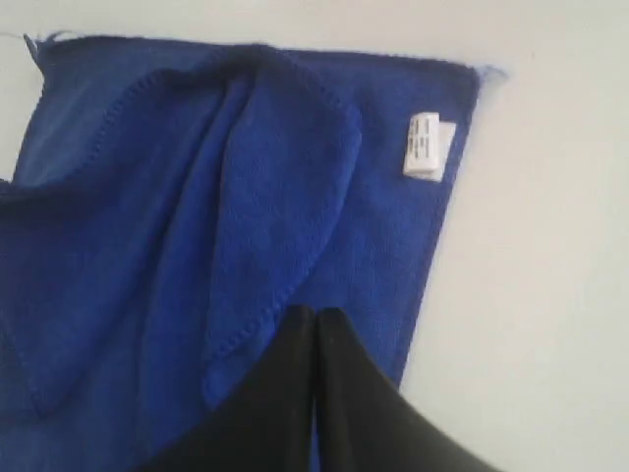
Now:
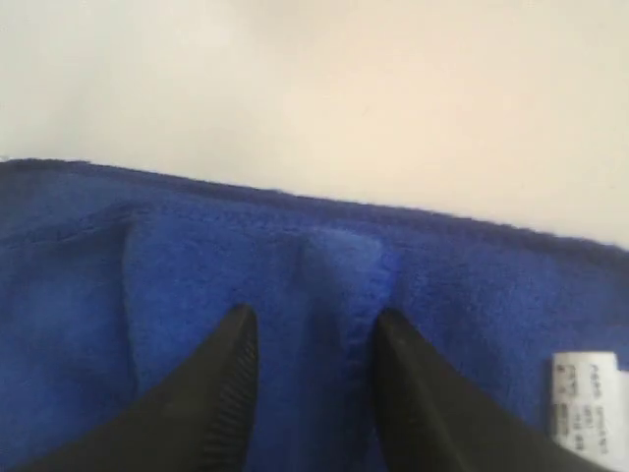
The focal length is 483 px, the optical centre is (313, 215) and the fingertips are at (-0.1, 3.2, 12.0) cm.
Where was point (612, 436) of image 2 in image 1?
[431, 149]
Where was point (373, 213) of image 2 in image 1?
[328, 57]
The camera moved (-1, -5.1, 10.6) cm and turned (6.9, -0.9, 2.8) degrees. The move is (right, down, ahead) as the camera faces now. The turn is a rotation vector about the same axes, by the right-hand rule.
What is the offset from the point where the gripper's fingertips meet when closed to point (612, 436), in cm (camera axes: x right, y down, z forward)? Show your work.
In image 1: (431, 149)
Lens distortion: small
Without the rotation = (431, 149) rotated by (-6.9, 0.9, -2.8) degrees = (436, 202)
Shift in y = 202 - 436 = -234 px
Pixels from centre = 202 - 215 = -13 px
Depth = (focal length * move down - pixels from centre * move ahead) / shift = (483 * (-5.1) - (-13) * 10.6) / (-234) = (-2463.3 - (-137.8)) / (-234) = -2325.5 / (-234) = 9.9 cm
Right of the camera = (x - centre x) * depth / focal length = (612 - 313) * 9.9 / 483 = 6.1 cm
Down from the camera = (y - centre y) * depth / focal length = (436 - 215) * 9.9 / 483 = 4.5 cm
From the fingertips = (right, down, depth) - fingertips = (6.1, 4.5, 9.9) - (-0.1, 3.2, 12.0) = (6.2, 1.3, -2.1) cm
Is that point where the fingertips would close? no
